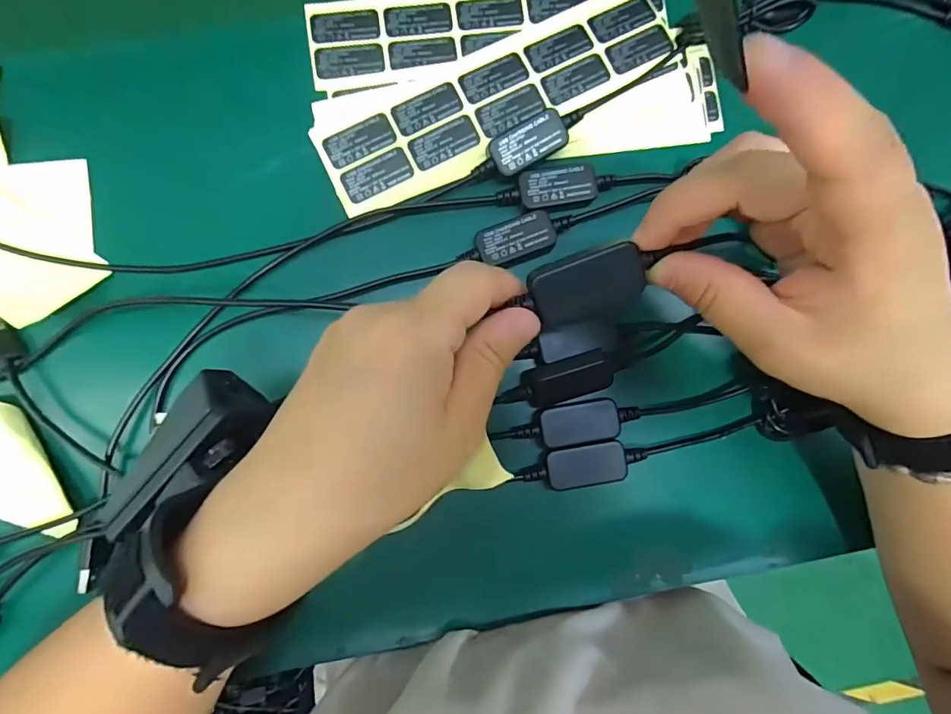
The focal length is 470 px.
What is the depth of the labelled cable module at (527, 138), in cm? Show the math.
Opposite edges: (493, 163), (564, 123)
Physical size ≈ 4.4 cm
Apparent size = sqrt((564 - 493)^2 + (163 - 123)^2) = 81 px
Depth = focal length * physical size / apparent size = 470 * 4.4 / 81 = 25.5 cm
